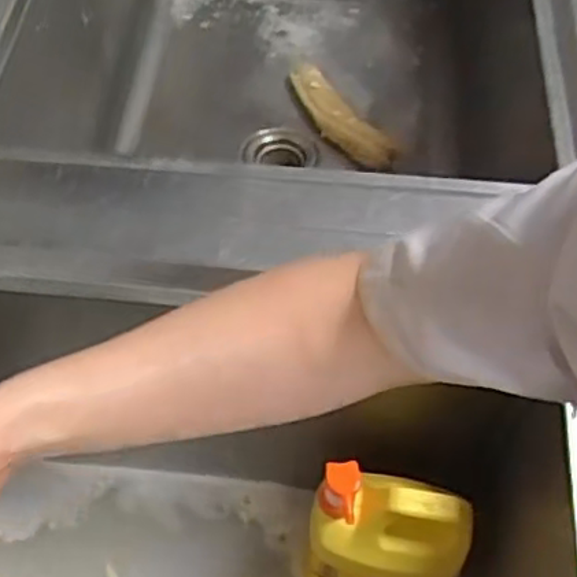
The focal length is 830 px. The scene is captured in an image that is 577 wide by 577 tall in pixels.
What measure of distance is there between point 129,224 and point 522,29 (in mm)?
1074

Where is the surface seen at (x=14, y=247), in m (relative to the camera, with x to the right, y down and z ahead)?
(-0.233, -0.035, 0.692)

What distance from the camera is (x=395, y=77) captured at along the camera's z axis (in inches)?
59.69

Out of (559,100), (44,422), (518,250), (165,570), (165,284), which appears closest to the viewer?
(518,250)

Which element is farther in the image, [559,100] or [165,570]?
[165,570]

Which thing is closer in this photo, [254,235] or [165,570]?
[254,235]

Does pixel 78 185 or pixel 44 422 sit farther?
pixel 78 185

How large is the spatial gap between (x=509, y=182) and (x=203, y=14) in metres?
0.909

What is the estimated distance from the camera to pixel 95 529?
94.9 cm

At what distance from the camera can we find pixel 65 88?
1.309 metres

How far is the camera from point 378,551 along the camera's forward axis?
76.1 cm

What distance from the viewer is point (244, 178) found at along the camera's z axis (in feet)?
2.542

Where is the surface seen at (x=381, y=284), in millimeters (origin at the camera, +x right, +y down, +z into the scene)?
(47, -2, 429)

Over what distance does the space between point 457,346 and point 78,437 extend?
0.204 metres

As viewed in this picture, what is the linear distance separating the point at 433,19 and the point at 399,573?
103.5cm

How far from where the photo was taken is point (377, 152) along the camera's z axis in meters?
1.328

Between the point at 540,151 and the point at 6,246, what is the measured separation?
4.022 ft

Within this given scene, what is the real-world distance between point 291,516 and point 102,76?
0.804m

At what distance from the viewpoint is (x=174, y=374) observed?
17.29 inches

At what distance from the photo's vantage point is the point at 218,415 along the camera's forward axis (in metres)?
0.456

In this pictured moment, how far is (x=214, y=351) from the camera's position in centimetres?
44.0

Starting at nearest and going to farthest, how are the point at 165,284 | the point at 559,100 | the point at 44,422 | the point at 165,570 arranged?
the point at 44,422, the point at 165,284, the point at 559,100, the point at 165,570

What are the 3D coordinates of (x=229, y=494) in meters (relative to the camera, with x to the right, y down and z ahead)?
(-0.070, 0.244, 0.974)
